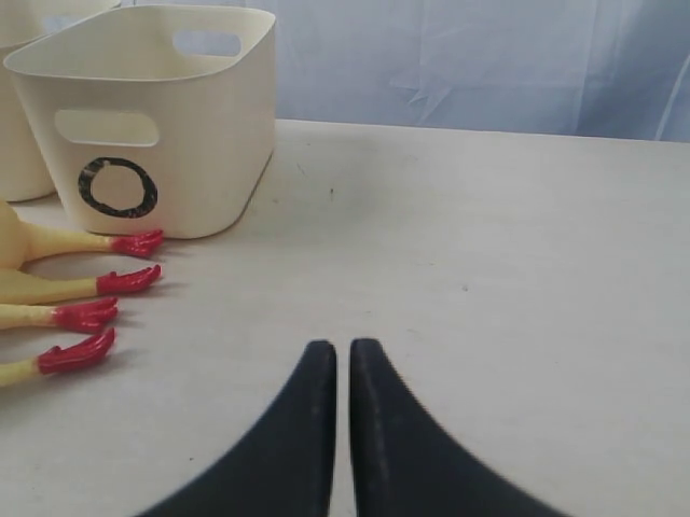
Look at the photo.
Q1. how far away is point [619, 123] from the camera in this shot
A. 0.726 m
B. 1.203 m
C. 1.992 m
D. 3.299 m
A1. A

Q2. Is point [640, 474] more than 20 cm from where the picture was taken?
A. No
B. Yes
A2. B

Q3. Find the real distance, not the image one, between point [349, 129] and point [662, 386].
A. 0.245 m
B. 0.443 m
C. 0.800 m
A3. B

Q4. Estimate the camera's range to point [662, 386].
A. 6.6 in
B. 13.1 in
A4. B

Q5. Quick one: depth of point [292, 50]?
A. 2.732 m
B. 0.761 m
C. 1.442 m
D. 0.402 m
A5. B

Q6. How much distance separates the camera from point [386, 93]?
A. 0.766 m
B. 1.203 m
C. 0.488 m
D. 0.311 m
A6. A

